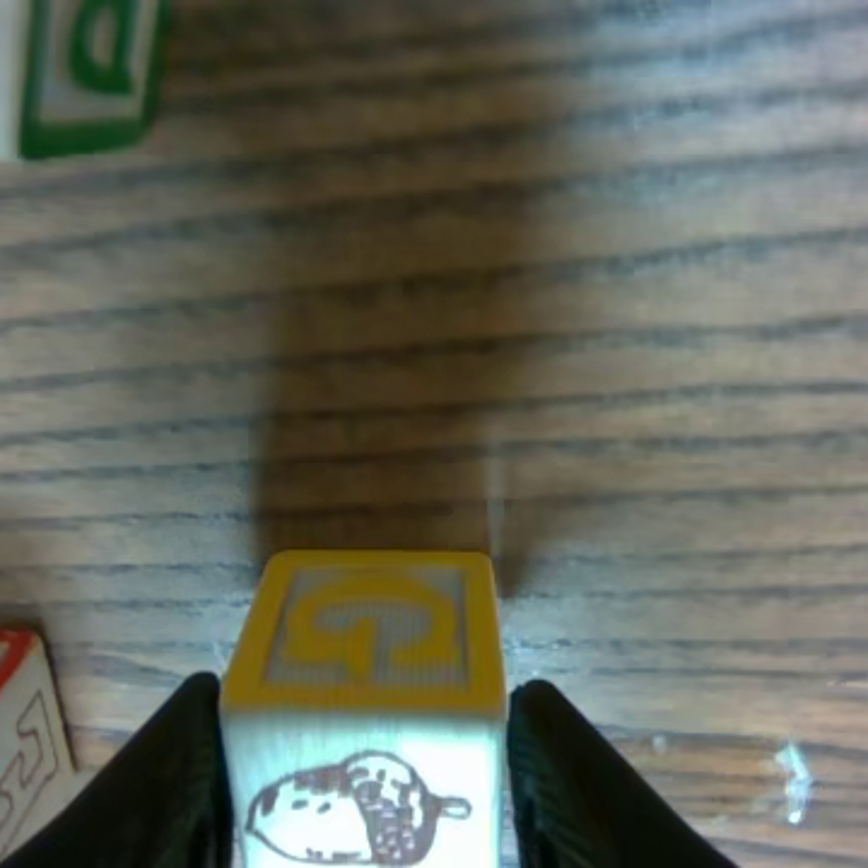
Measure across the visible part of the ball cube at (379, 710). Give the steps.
Actual size ≈ 2.8 cm
Opposite edges: (223, 710), (505, 710)
Apparent size = 505 - 223 = 282 px
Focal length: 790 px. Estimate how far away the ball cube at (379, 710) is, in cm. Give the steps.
Depth = focal length * actual size / apparent size = 790 * 2.8 / 282 = 7.8 cm
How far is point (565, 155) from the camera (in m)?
0.085
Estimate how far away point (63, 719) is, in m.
0.122
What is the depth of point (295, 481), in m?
0.103
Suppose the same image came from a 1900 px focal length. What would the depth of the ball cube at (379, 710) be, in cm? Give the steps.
Depth = focal length * actual size / apparent size = 1900 * 2.8 / 282 = 18.9 cm
